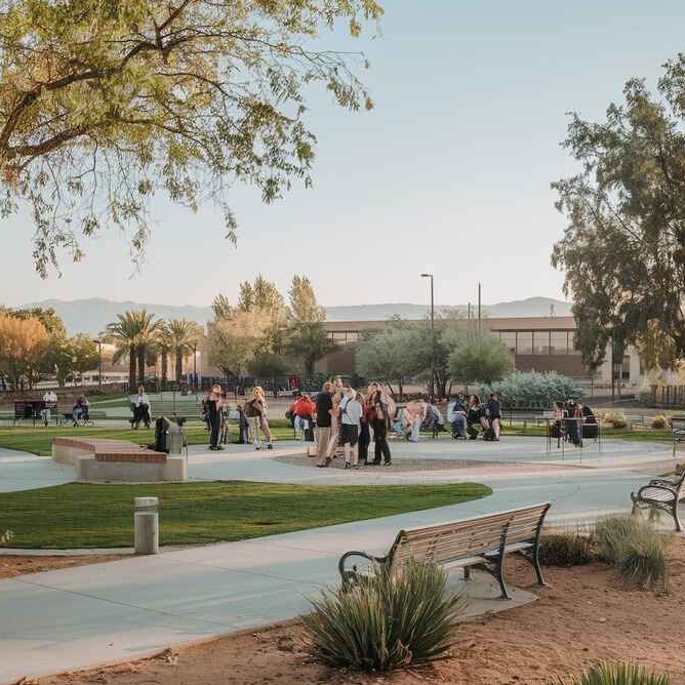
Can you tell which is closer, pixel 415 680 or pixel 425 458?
pixel 415 680

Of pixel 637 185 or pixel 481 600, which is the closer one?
pixel 481 600

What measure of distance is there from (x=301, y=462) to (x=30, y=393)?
53.4 m

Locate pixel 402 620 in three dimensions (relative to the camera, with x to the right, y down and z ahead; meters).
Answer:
(0.37, 1.73, 6.07)

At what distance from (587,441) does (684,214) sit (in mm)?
11982

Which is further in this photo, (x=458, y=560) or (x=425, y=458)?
(x=425, y=458)

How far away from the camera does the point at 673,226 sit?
18384mm

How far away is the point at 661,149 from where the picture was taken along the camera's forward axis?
18478mm

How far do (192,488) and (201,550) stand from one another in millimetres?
6017

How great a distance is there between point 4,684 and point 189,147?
7206 millimetres

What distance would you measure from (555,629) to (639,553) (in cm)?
204

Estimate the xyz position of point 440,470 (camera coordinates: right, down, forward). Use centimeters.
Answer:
(198, 258, 1985)

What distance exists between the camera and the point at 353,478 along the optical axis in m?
18.0

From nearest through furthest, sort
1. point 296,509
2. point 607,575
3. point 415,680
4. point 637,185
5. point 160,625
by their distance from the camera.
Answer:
1. point 415,680
2. point 160,625
3. point 607,575
4. point 296,509
5. point 637,185

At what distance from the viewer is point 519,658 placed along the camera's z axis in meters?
6.34

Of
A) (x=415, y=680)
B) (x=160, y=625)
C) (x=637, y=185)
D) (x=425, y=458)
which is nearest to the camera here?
(x=415, y=680)

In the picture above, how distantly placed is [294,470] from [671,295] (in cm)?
793

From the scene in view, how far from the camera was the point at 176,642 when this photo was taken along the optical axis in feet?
21.7

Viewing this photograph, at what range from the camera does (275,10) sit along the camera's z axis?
10725mm

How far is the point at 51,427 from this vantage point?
3533 cm

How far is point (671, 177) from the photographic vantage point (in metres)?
18.5

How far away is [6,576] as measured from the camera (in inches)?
350

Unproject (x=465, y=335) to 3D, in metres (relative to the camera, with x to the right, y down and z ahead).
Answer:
(8.85, -0.48, 71.01)
